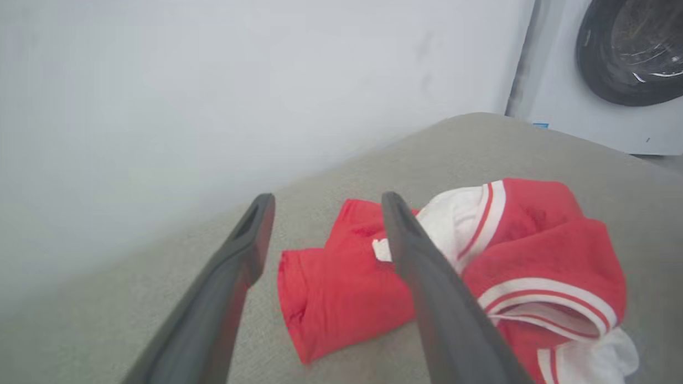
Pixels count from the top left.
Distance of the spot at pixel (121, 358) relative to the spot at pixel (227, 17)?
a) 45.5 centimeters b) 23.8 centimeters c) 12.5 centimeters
a)
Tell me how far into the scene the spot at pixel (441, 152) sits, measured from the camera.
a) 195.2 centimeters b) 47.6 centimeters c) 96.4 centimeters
b)
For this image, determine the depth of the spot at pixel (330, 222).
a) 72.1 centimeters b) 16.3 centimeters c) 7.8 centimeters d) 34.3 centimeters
d)
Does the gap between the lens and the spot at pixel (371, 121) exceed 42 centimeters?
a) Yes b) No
a)
